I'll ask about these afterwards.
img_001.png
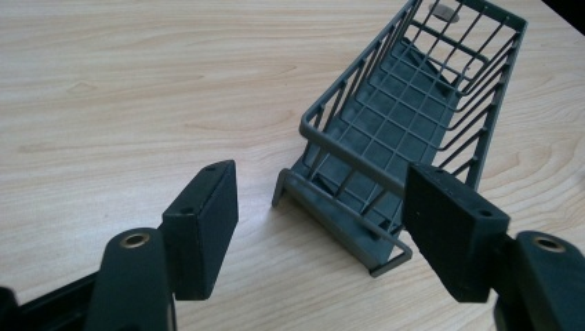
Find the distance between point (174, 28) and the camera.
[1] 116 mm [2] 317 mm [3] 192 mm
2
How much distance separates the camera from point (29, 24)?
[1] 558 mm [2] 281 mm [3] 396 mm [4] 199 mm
2
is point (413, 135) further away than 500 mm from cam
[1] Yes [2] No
2
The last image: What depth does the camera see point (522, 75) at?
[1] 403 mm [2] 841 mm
1
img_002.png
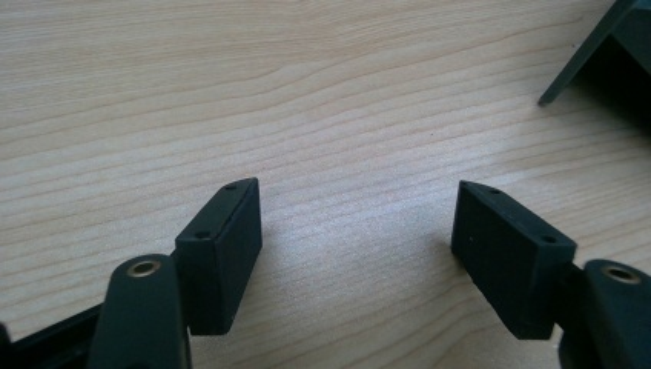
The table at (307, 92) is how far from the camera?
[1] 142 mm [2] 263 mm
1
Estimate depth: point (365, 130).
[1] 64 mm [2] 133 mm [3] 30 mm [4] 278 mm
2
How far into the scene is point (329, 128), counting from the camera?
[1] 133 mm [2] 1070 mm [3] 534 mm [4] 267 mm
1
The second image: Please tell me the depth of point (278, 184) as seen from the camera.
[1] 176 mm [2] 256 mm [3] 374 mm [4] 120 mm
4
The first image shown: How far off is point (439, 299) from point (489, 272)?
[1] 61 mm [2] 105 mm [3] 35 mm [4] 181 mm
4
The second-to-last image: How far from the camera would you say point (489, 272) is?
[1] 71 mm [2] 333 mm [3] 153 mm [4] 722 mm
1
